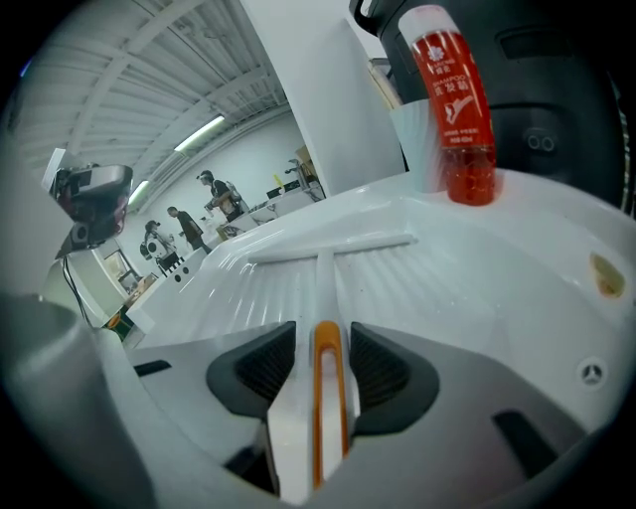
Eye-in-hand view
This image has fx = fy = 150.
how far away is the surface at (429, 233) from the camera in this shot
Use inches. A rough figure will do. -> About 6 in.
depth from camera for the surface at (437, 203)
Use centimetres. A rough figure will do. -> About 15 cm.
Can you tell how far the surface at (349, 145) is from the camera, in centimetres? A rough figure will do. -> About 33 cm.
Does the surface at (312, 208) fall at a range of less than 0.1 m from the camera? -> No.
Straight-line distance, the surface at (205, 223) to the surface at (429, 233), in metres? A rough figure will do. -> About 4.93 m.
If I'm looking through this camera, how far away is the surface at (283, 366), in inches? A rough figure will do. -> About 3 in.
